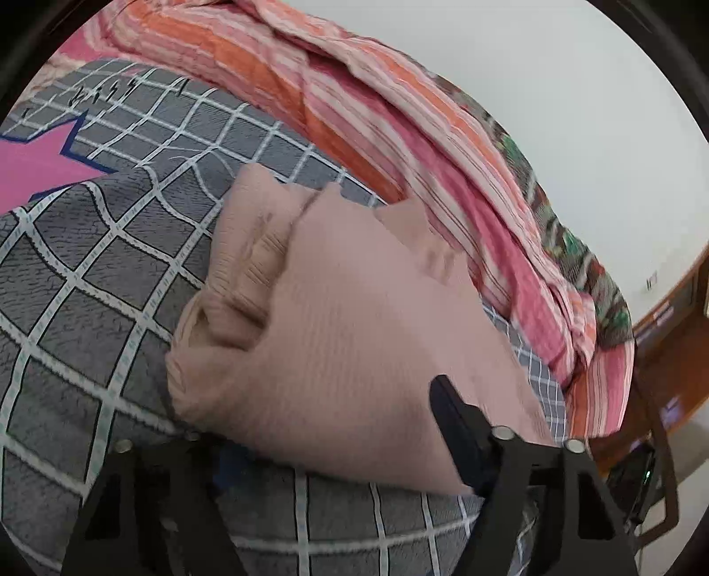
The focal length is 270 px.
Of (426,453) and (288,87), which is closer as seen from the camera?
(426,453)

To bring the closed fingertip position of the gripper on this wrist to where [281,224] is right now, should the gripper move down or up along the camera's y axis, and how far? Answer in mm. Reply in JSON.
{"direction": "up", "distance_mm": 83}

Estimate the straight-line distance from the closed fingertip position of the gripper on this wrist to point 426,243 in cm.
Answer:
20.7

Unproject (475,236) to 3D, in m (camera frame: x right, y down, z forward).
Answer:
(0.179, -0.103, 0.352)

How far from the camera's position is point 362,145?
0.959 feet

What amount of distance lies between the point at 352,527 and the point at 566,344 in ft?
1.902

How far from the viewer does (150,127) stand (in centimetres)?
15.3

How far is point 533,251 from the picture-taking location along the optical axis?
370 millimetres

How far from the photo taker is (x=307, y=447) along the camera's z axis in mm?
93

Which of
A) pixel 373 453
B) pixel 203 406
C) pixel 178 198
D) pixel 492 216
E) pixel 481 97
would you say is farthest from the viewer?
pixel 481 97

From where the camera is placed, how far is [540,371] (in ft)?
1.379

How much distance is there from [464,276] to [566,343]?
36.3 centimetres

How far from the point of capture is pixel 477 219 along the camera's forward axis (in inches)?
13.28

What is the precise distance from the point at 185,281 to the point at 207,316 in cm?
2.9

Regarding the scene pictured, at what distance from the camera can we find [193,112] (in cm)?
17.6

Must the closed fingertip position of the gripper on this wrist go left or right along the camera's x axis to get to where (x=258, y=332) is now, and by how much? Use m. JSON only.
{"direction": "left", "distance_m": 0.040}

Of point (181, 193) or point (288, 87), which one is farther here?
point (288, 87)

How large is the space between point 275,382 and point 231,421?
0.022m

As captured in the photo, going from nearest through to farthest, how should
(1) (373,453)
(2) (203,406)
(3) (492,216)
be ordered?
(2) (203,406), (1) (373,453), (3) (492,216)

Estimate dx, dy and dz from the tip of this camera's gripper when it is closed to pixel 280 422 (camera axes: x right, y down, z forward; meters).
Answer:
(-0.024, 0.006, -0.042)

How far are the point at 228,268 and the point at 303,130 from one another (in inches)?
10.02

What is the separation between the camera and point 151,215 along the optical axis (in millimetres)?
122

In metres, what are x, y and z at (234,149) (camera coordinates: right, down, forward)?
(-0.108, -0.148, 0.205)

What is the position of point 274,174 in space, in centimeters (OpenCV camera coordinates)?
(-7.1, -12.5, 22.5)

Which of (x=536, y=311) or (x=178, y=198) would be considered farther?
(x=536, y=311)

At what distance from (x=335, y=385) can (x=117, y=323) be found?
0.096 m

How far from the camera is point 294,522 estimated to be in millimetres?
83
